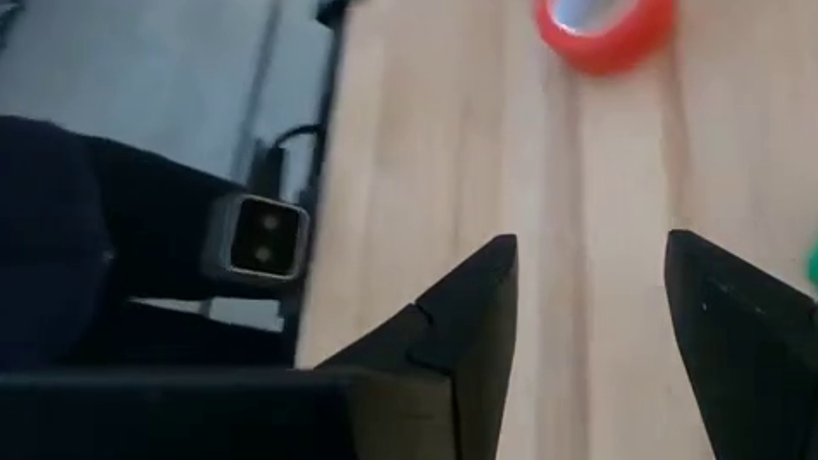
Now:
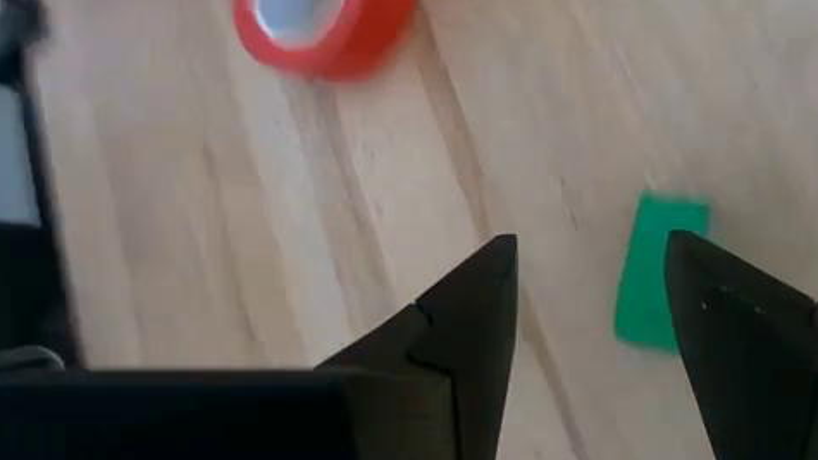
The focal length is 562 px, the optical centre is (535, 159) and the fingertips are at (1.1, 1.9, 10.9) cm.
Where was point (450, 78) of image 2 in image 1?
[682, 88]
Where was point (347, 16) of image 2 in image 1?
[625, 23]
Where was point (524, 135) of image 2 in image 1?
[731, 141]
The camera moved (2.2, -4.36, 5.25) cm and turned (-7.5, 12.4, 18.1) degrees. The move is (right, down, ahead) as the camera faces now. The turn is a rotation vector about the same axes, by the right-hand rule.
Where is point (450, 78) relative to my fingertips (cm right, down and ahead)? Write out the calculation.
Match in image 1: (682, 88)
Lens distortion: small
Without the rotation = (682, 88) rotated by (7.5, -12.4, -18.1) degrees = (521, -8)
Parallax in y = -8 − 78 = -86 px
Pixels from centre = -8 − 159 = -167 px
Depth = (focal length × move down − pixels from centre × move ahead) ÷ parallax = (562 × (-4.36) − (-167) × 5.25) ÷ (-86) = (-2450.32 − (-876.75)) ÷ (-86) = -1573.57 ÷ (-86) = 18.3 cm
Right of the camera = (x − centre x) × depth ÷ focal length = (450 − 535) × 18.3 ÷ 562 = -2.8 cm
Down from the camera = (y − centre y) × depth ÷ focal length = (78 − 159) × 18.3 ÷ 562 = -2.6 cm
Offset = (right, down, depth) − fingertips = (-2.8, -2.6, 18.3) − (1.1, 1.9, 10.9) = (-3.9, -4.5, 7.4) cm
Is that point where the fingertips would close? no
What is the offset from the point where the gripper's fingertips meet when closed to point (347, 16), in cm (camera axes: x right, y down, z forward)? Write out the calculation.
Match in image 1: (625, 23)
Lens distortion: small
Without the rotation = (625, 23) rotated by (7.5, -12.4, -18.1) degrees = (445, -59)
Parallax in x = 445 − 347 = 98 px
Pixels from centre = 445 − 535 = -90 px
Depth = (focal length × move right − pixels from centre × move ahead) ÷ parallax = (562 × 2.2 − (-90) × 5.25) ÷ 98 = (1236.4 − (-472.5)) ÷ 98 = 1708.9 ÷ 98 = 17.4 cm
Right of the camera = (x − centre x) × depth ÷ focal length = (347 − 535) × 17.4 ÷ 562 = -5.8 cm
Down from the camera = (y − centre y) × depth ÷ focal length = (16 − 159) × 17.4 ÷ 562 = -4.4 cm
Offset = (right, down, depth) − fingertips = (-5.8, -4.4, 17.4) − (1.1, 1.9, 10.9) = (-6.9, -6.3, 6.5) cm
Is that point where the fingertips would close? no
